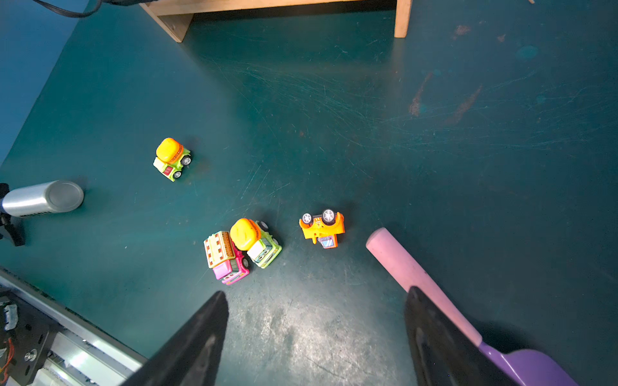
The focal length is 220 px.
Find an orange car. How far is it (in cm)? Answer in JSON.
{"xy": [323, 227], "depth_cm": 21.3}
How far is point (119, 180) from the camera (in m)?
0.349
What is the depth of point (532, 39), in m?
0.232
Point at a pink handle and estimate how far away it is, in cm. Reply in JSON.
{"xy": [383, 244], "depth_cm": 19.6}
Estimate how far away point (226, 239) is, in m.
0.237
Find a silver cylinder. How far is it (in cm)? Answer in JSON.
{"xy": [56, 196], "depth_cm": 32.8}
